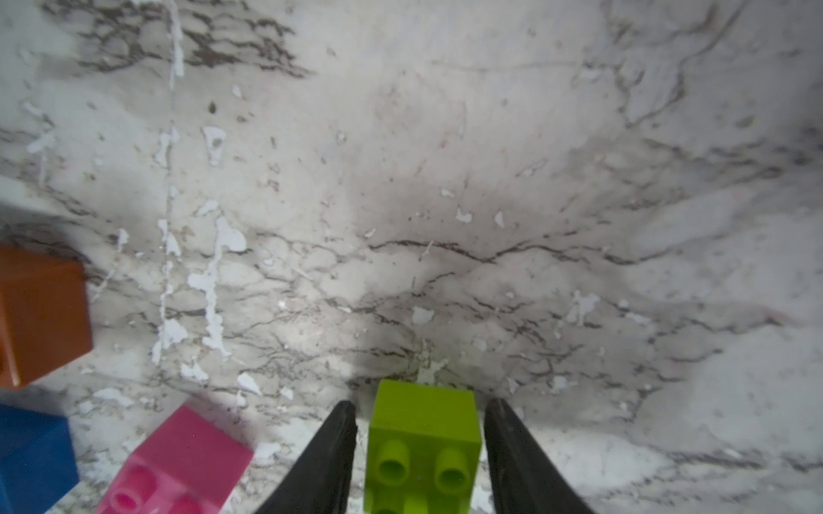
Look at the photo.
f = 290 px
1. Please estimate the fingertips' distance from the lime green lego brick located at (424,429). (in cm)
2.4 cm
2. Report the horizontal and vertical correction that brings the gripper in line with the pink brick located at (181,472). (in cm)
left: 7.4 cm, down: 1.0 cm
